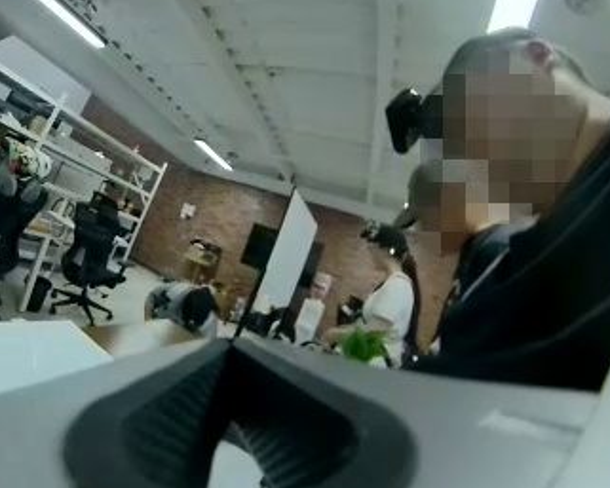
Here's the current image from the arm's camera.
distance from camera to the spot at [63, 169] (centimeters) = 300.6
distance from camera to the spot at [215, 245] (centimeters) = 474.0
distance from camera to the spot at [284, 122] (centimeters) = 339.9
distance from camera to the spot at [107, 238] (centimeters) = 194.2
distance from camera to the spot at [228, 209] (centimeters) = 479.7
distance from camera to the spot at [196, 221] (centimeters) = 476.4
